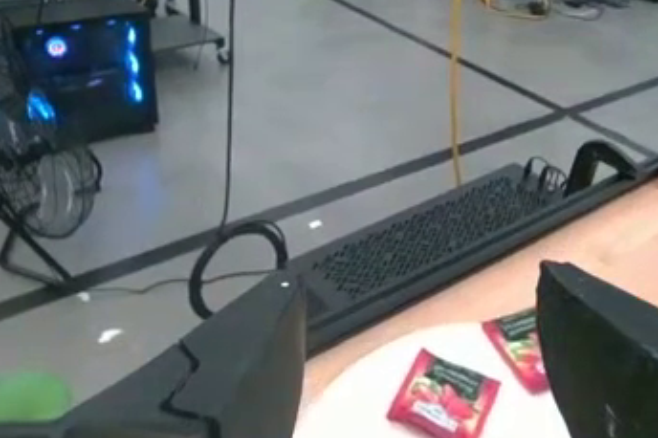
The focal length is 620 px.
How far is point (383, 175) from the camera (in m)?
2.352
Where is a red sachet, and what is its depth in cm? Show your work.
Location: (444, 396)
Edges: (404, 381), (485, 420)
Span in the image = √((485 - 404)² + (420 - 381)²) = 90 px
Actual span ≈ 6.2 cm
Distance from the camera = focal length · actual span / span in the image = 620 · 6.2 / 90 = 42.7 cm
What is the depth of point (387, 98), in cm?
292.3
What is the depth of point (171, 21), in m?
3.124
